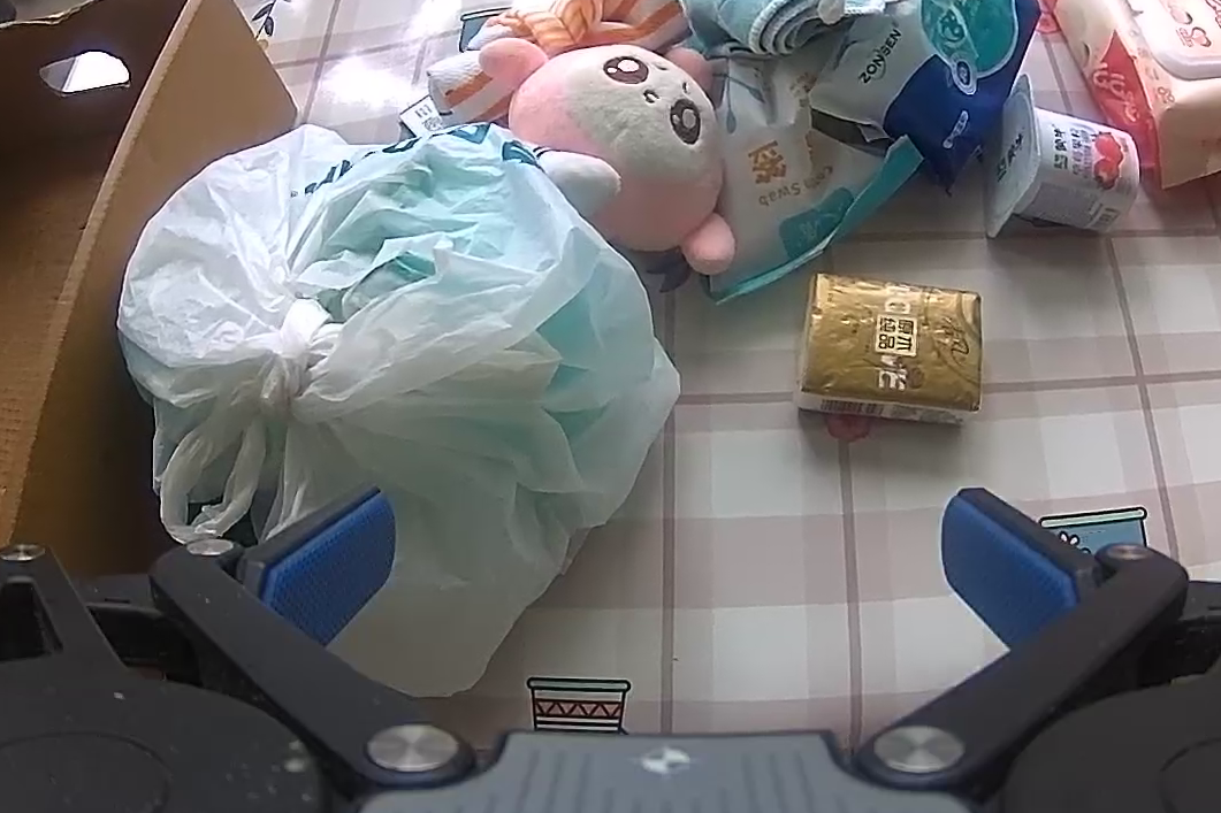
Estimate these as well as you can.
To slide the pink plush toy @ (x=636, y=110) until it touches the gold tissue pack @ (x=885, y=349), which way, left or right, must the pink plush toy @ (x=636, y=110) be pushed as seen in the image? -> Right
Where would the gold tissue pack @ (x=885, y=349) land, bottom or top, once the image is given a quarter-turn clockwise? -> Bottom
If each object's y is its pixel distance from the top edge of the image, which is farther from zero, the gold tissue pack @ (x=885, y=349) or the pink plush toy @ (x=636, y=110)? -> The gold tissue pack
